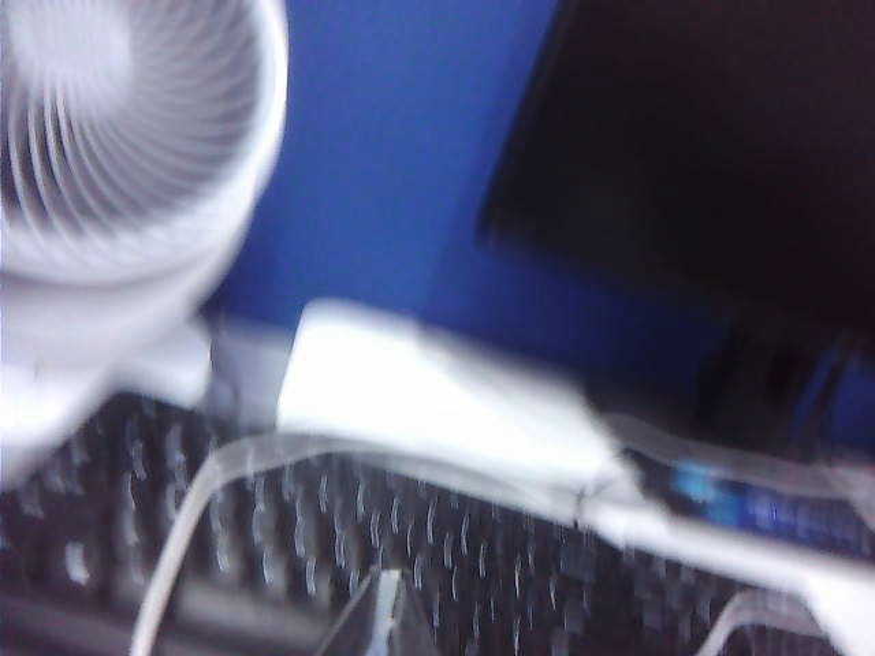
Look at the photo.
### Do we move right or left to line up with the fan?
left

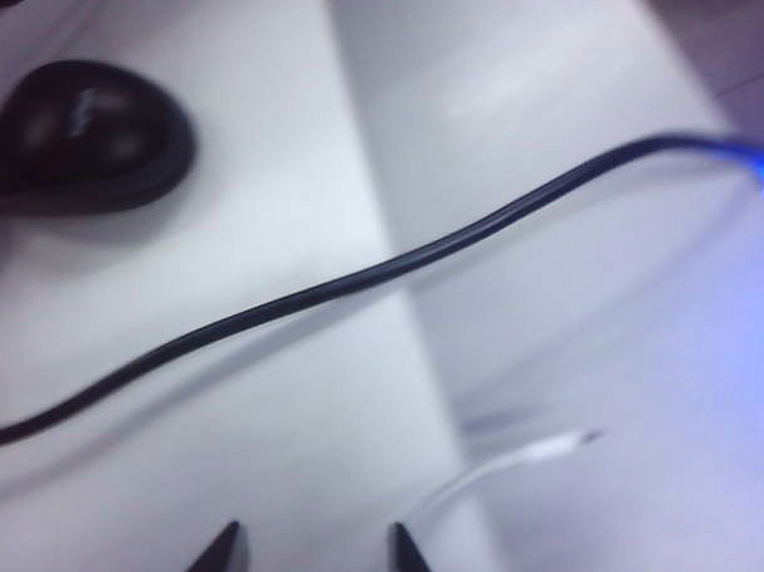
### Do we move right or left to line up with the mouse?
left

